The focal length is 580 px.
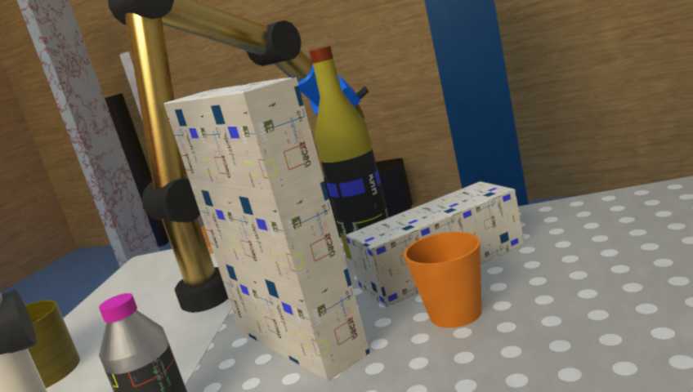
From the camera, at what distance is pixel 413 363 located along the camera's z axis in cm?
56.6

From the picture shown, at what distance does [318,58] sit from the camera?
781mm

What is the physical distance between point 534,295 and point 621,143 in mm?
2272

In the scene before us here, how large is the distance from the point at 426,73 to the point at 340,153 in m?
2.138

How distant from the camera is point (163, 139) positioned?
30.02 inches

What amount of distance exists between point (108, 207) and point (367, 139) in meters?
2.280

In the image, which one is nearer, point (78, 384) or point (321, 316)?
point (321, 316)

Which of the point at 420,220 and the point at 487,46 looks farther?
the point at 487,46

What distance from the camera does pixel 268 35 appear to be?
86.2 cm

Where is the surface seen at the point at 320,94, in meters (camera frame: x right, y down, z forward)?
(-0.035, -0.140, 0.801)

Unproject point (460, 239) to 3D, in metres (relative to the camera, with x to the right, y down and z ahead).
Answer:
(0.125, 0.048, 0.638)

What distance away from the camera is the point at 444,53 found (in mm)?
1681

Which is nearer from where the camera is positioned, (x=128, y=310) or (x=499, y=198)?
(x=128, y=310)

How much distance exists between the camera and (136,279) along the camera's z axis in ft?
3.282

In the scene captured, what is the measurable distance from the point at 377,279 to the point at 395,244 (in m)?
0.046

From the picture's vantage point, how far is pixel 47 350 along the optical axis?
0.701 m

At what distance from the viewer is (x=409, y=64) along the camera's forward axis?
9.315 feet
